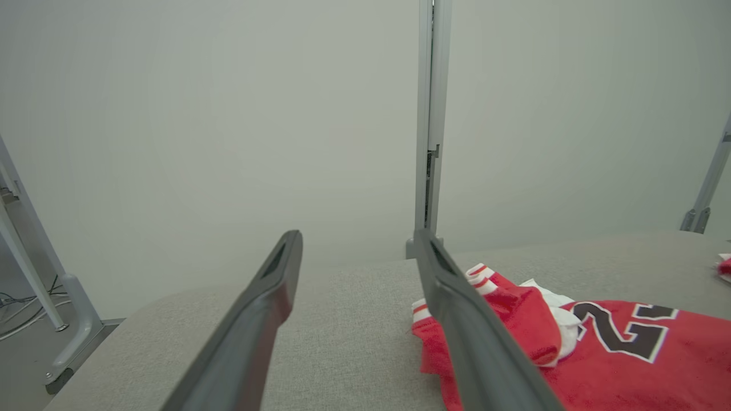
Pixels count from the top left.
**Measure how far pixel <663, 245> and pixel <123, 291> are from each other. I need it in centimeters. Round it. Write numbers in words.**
One hundred twenty-five centimetres.

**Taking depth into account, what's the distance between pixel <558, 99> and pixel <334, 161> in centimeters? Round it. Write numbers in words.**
Sixty centimetres.

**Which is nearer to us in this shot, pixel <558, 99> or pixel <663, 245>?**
Pixel <663, 245>.

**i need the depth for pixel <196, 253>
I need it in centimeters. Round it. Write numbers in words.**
Seventy-four centimetres.

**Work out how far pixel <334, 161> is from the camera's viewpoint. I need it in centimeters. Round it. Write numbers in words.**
Seventy centimetres.

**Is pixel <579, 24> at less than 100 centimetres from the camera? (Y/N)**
Y.

